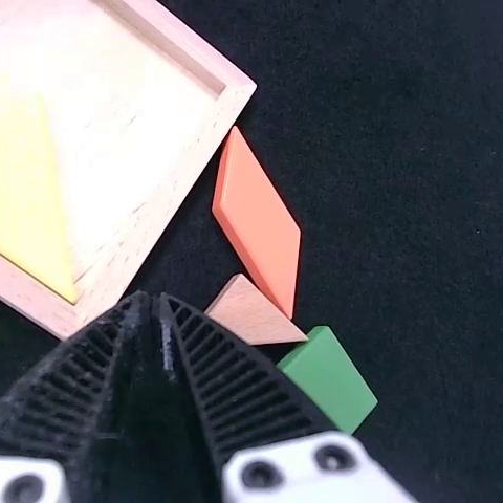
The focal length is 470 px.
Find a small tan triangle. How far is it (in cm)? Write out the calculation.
Location: (253, 315)
Endpoints: (221, 291), (281, 343)
Apparent size = √((281 − 221)² + (343 − 291)²) = 79 px
Real size ≈ 2.8 cm
Depth = focal length × real size ÷ apparent size = 470 × 2.8 ÷ 79 = 16.7 cm
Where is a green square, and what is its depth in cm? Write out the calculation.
Location: (331, 378)
Endpoints: (300, 343), (370, 413)
Apparent size = √((370 − 300)² + (413 − 343)²) = 99 px
Real size ≈ 3.6 cm
Depth = focal length × real size ÷ apparent size = 470 × 3.6 ÷ 99 = 17.1 cm
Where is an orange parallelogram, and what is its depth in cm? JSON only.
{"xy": [258, 220], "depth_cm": 17.9}
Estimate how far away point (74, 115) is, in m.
0.167
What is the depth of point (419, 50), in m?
0.245
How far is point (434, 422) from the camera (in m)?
0.195
